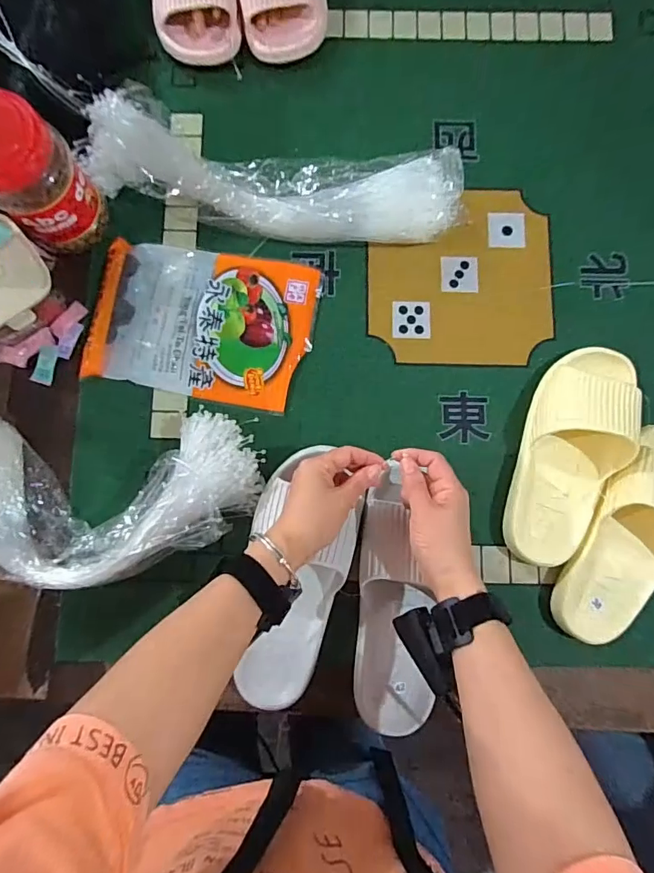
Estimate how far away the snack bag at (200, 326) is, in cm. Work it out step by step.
Edge pixels: (95, 308), (311, 346)
Actual size ≈ 24.9 cm
Apparent size = sqrt((311 - 95)^2 + (346 - 308)^2) = 219 px
Focal length ≈ 470 px
Distance = focal length * actual size / apparent size = 470 * 24.9 / 219 = 53.4 cm
